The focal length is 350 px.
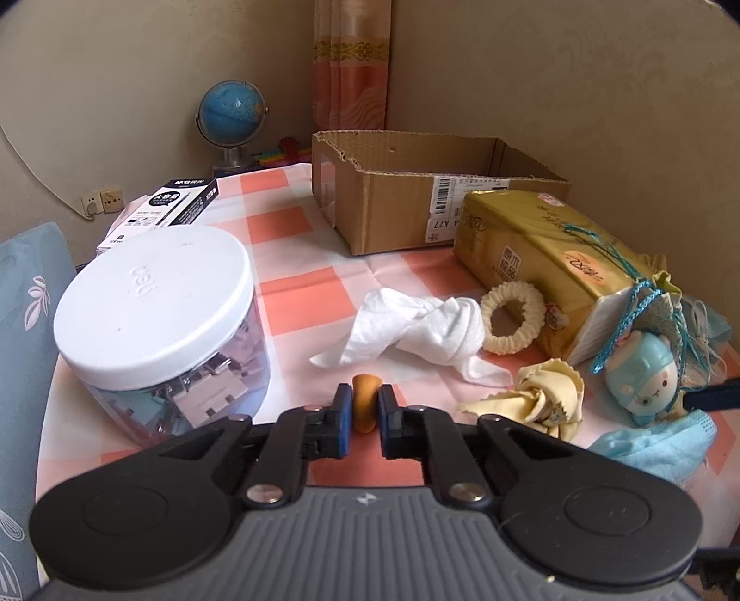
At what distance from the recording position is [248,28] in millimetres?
798

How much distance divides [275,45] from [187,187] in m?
0.94

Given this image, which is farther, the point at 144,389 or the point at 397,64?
the point at 397,64

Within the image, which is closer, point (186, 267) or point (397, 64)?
point (186, 267)

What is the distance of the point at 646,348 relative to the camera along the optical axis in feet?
0.47

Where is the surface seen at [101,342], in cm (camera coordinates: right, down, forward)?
(-9.9, 1.2, 10.1)

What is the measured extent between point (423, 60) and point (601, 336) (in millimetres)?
717

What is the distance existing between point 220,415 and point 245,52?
1.20 m

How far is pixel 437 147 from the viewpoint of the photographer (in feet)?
1.17

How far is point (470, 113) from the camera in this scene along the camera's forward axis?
1.798ft

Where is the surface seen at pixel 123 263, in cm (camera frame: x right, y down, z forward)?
(-11.7, -2.3, 13.6)

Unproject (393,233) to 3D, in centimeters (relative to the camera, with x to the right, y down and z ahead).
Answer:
(2.1, -6.0, 25.9)

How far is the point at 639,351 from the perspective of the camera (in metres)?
0.15

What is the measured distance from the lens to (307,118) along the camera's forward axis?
3.604 ft

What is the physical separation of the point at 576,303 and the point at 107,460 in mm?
265

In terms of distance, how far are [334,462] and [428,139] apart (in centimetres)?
34.0

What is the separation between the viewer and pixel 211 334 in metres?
0.12

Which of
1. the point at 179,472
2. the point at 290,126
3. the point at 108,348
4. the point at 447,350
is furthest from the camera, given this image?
the point at 290,126

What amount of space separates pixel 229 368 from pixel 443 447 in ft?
0.31

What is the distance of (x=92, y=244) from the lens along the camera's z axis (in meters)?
1.00

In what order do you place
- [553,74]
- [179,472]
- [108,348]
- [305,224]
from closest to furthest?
[179,472], [108,348], [305,224], [553,74]

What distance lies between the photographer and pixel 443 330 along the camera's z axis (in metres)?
0.17

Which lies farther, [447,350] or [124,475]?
[447,350]
